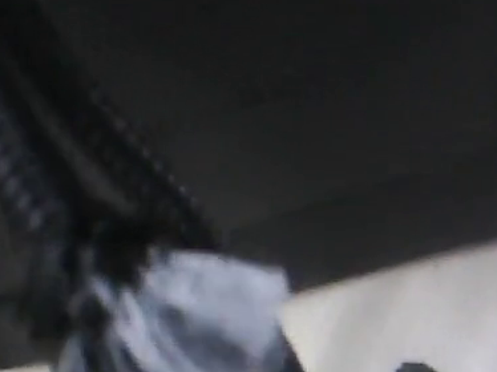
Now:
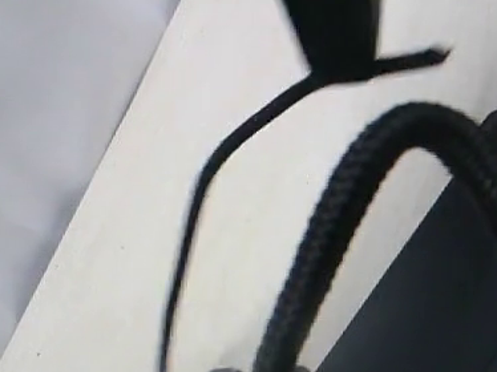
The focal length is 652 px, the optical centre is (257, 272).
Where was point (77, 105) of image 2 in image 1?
out of view
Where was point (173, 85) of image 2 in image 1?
out of view
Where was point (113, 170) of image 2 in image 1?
out of view
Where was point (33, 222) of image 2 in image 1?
out of view
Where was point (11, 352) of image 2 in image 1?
out of view
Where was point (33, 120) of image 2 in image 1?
out of view
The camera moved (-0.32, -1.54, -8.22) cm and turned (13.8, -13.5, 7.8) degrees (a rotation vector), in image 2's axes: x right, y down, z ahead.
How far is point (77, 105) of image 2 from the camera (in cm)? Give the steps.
In image 1: out of view, so can't triangulate
Depth by eye ≈ 53.8 cm
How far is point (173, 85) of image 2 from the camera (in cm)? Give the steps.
In image 1: out of view, so can't triangulate
Depth by eye ≈ 55.5 cm
